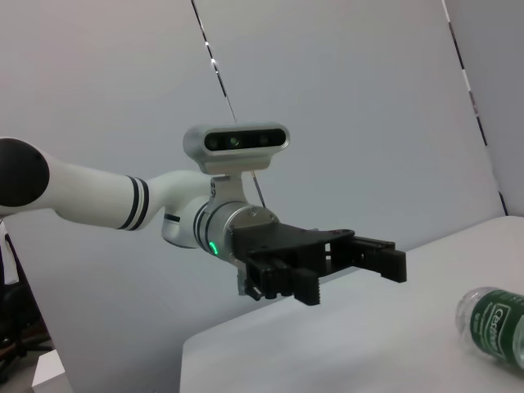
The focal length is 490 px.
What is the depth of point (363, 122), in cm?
85.3
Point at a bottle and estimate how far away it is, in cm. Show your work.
Location: (495, 323)
Endpoints: (489, 286), (489, 355)
Size in pixels = 355 − 286 = 69 px
Real size ≈ 6.1 cm
Depth = focal length × real size ÷ size in pixels = 490 × 6.1 ÷ 69 = 43.3 cm
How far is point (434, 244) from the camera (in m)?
0.86
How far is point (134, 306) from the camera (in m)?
0.82
